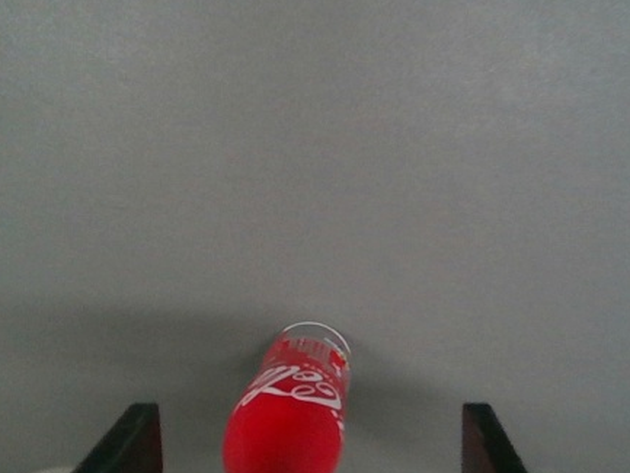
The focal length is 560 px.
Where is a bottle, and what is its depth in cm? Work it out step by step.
Position in the image: (290, 435)
Endpoints: (222, 440), (338, 464)
Apparent size = sqrt((338 - 222)^2 + (464 - 440)^2) = 118 px
Real size: about 4.5 cm
Depth = focal length * real size / apparent size = 560 * 4.5 / 118 = 21.4 cm
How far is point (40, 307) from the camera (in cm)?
35.4
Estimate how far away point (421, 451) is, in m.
0.35
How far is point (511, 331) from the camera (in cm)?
34.1
